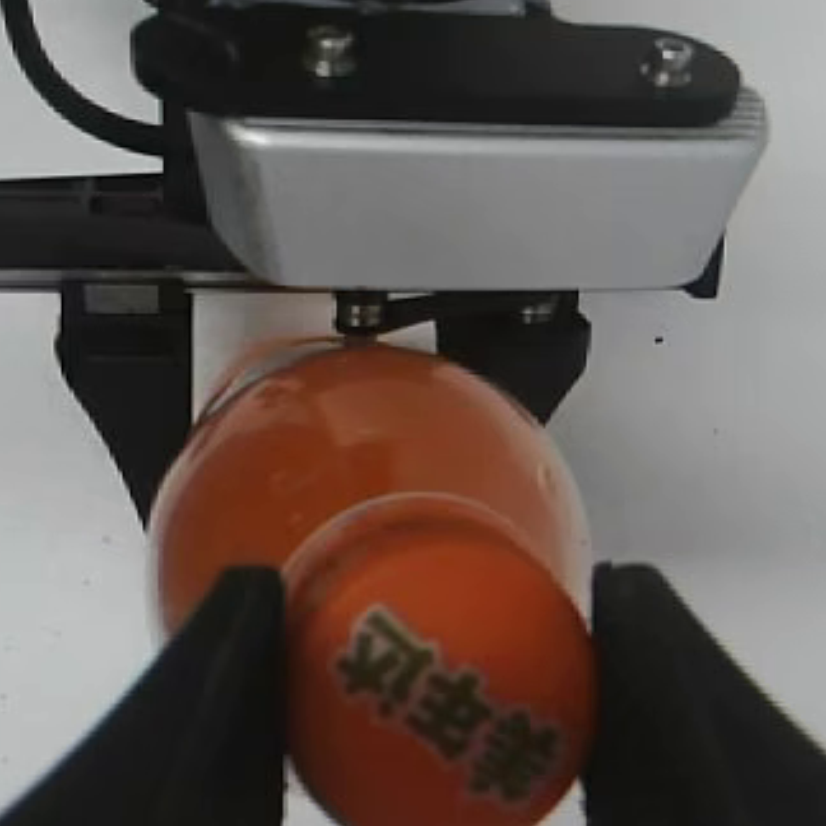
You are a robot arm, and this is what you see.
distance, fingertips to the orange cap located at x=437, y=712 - 14 mm.
